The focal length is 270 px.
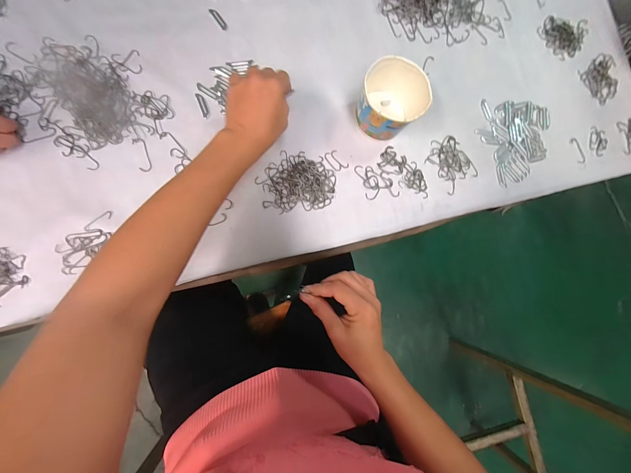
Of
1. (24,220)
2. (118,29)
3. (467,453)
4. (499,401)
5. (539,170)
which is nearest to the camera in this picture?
(467,453)

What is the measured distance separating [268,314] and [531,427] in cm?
94.5

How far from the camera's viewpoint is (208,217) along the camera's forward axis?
27.7cm

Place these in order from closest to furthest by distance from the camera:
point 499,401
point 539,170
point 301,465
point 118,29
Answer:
point 301,465 < point 118,29 < point 539,170 < point 499,401

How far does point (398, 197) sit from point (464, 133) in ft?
0.549

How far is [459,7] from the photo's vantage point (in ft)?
1.532

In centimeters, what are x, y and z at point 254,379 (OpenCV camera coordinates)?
(-7.9, 18.7, 35.1)

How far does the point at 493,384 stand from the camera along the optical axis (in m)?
1.153

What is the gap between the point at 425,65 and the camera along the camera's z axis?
0.451m

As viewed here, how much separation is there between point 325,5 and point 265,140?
305 mm

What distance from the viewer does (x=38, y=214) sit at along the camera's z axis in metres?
0.349

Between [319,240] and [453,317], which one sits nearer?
[319,240]

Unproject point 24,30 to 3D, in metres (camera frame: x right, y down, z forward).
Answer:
(-0.400, -0.284, 0.370)

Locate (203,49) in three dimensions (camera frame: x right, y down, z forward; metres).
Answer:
(-0.167, -0.279, 0.402)

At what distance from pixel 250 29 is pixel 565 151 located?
0.562m

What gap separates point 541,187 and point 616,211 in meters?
1.480

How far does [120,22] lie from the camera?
38.9 centimetres

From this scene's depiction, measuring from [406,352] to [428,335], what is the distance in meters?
0.126

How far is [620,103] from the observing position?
0.490 meters

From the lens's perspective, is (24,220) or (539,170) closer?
(24,220)

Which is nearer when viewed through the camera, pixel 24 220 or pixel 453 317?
pixel 24 220

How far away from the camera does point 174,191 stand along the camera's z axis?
256 mm

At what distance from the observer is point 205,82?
0.398 meters
